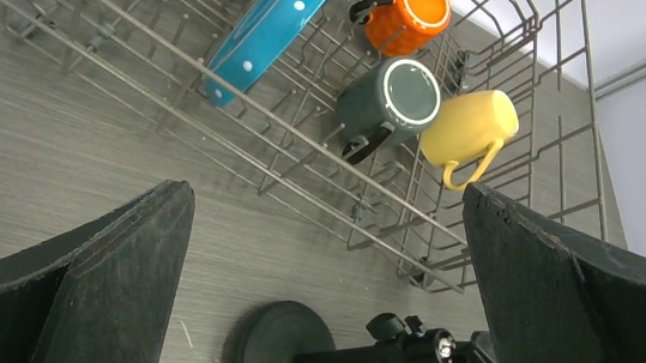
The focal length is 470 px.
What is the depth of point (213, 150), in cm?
48.4
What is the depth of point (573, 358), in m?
0.082
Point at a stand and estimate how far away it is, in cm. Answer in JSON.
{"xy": [287, 362], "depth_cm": 42.1}
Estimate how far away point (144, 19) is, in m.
0.492
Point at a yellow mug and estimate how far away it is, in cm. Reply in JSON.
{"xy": [474, 125], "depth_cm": 53.6}
